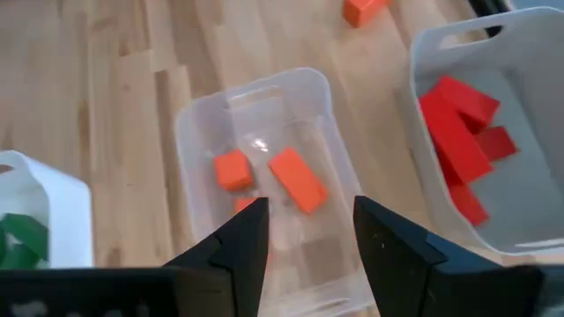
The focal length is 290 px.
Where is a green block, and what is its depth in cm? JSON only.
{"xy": [18, 224], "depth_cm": 29.6}
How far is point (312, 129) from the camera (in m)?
0.327
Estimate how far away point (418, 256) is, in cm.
6.3
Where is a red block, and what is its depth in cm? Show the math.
Position in the image: (494, 140)
Opposite edges: (487, 128), (504, 156)
Span in the image = √((504 - 487)² + (156 - 128)²) = 33 px
Physical span ≈ 3.2 cm
Distance from the camera = focal length × physical span / span in the image = 290 × 3.2 / 33 = 28.1 cm
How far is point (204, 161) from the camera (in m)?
0.316
